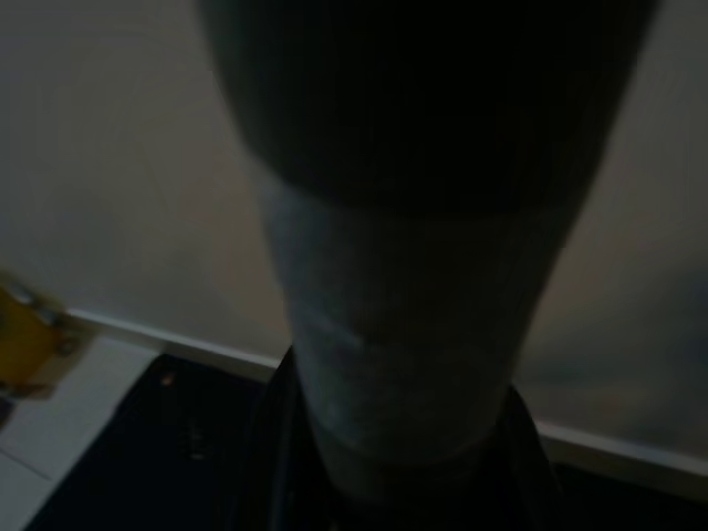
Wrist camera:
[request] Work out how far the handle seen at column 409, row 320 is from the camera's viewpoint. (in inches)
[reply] 2.3 inches
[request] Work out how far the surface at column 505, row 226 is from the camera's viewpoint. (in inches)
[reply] 2.4 inches
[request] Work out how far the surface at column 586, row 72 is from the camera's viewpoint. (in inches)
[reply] 2.6 inches
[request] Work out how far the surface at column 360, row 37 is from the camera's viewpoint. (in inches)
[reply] 2.5 inches
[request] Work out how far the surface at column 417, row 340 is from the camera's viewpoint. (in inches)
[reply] 2.3 inches
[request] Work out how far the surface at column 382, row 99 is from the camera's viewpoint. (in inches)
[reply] 2.5 inches
